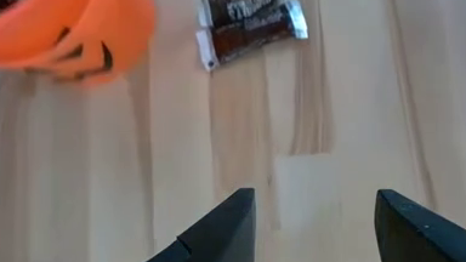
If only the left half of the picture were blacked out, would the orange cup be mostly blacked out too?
Yes
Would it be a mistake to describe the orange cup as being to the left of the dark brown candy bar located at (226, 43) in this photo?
No
